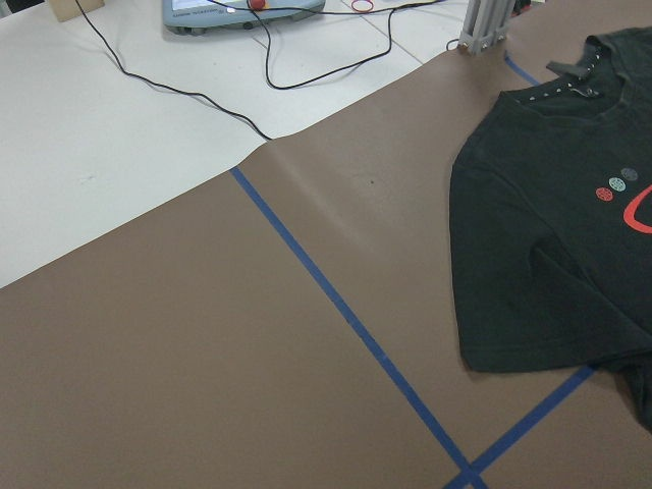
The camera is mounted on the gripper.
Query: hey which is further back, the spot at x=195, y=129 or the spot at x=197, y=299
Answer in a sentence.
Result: Between the spot at x=195, y=129 and the spot at x=197, y=299, the object deeper in the scene is the spot at x=195, y=129.
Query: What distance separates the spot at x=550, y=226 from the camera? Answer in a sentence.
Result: The z-distance from the camera to the spot at x=550, y=226 is 50.5 centimeters.
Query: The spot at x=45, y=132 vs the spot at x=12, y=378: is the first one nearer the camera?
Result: No.
